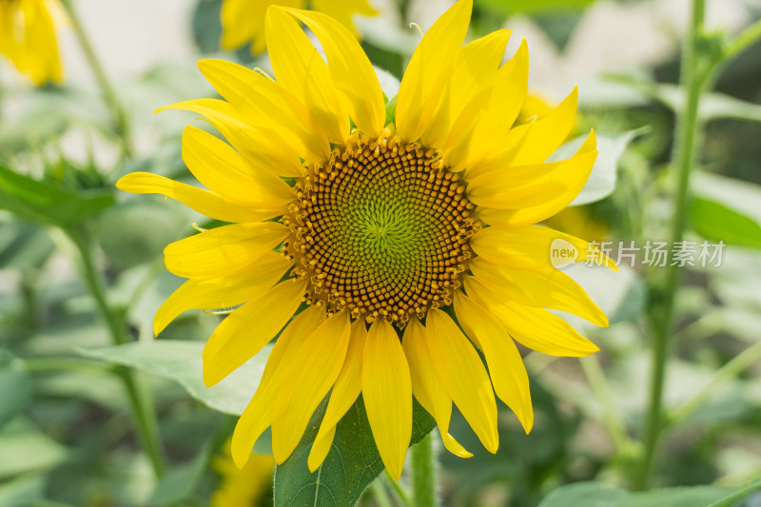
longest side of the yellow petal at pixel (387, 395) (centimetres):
6.4
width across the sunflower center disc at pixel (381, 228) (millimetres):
77
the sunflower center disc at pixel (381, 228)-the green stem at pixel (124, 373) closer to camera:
sunflower center disc
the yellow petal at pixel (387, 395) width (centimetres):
1.8
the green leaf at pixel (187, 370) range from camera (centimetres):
48.1
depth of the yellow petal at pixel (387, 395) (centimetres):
44.8
